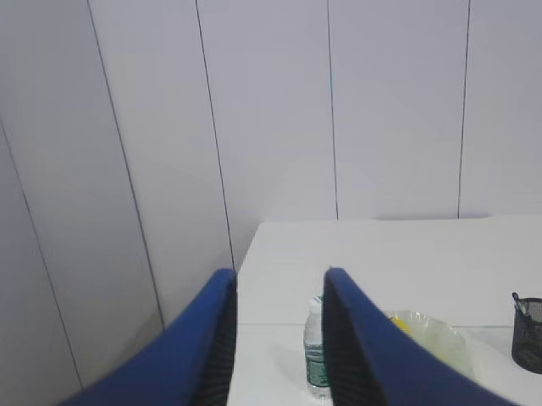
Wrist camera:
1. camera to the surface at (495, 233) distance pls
Its depth is about 127.7 cm.
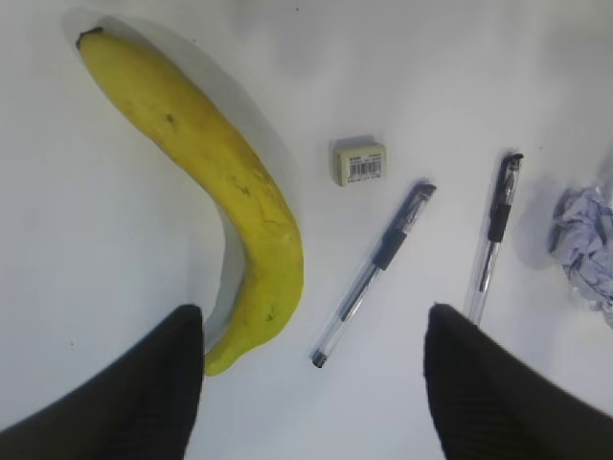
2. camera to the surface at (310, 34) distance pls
Its depth is about 25.9 cm.
